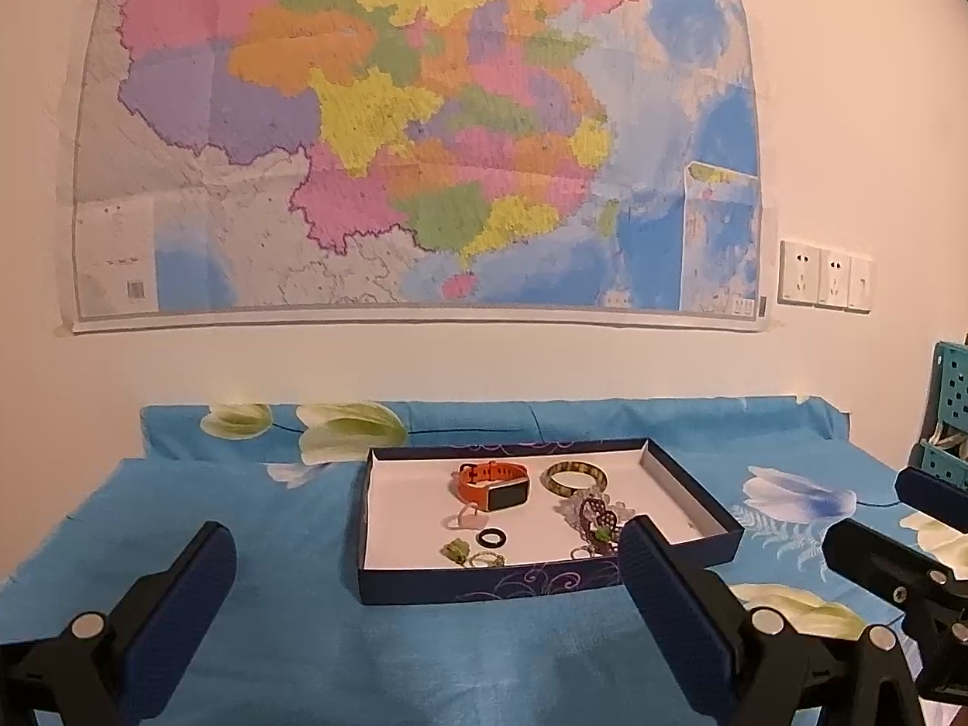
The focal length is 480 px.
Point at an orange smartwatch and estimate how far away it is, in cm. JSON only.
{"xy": [508, 492], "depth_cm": 40.6}
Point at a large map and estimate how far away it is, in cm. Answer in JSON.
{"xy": [431, 100], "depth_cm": 44.7}
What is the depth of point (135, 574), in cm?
29.5
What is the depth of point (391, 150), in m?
0.465
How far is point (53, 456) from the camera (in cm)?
55.9
